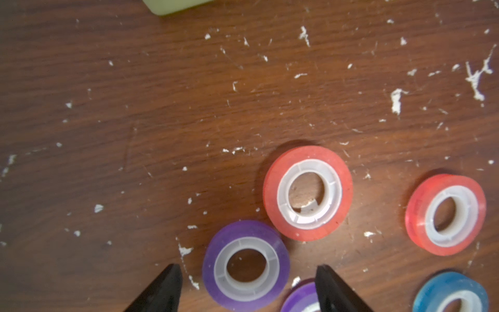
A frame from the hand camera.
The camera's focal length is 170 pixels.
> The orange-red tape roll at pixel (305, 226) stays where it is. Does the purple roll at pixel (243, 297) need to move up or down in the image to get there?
up
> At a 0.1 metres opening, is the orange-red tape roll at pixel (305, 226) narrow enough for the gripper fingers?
yes
